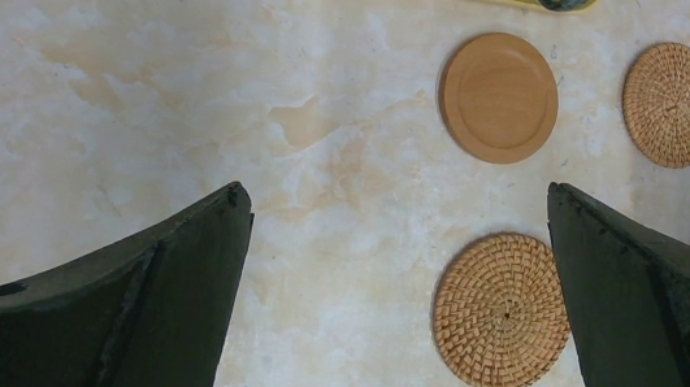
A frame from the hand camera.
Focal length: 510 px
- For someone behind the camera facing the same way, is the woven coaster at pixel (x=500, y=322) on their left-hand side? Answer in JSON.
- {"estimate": "no"}
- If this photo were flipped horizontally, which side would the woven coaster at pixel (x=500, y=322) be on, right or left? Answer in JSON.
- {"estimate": "left"}
